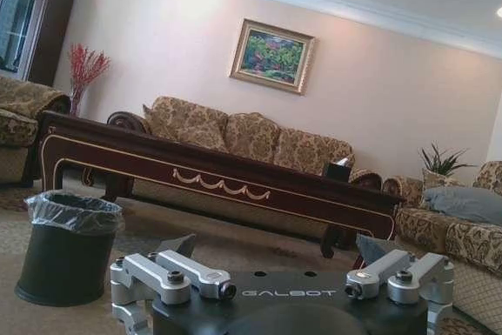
estimated depth of the trash bin (cm)	88.4
physical length of the trash bin (cm)	33.6
